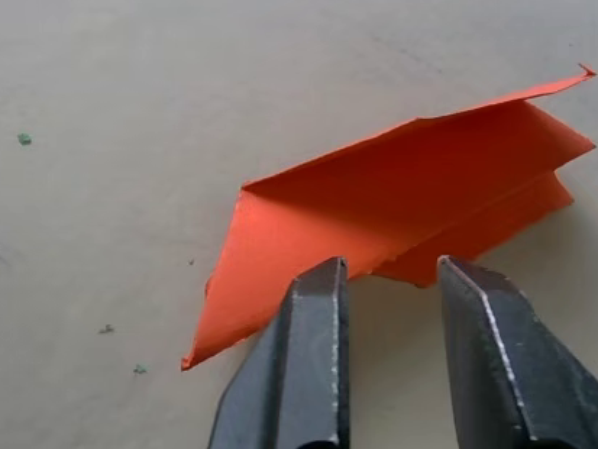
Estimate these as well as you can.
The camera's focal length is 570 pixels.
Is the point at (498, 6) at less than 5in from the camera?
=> No
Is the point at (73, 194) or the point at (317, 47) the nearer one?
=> The point at (73, 194)
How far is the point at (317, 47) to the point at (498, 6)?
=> 3.7in
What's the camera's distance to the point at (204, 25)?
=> 8.5in
